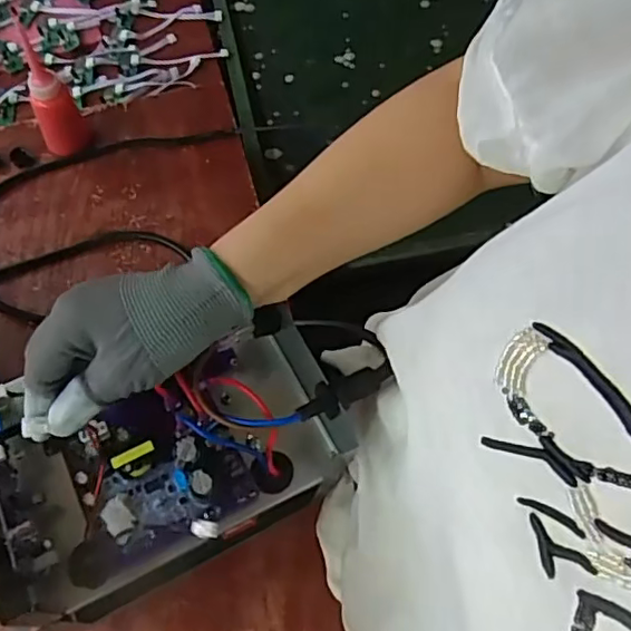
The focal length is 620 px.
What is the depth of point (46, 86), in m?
0.608
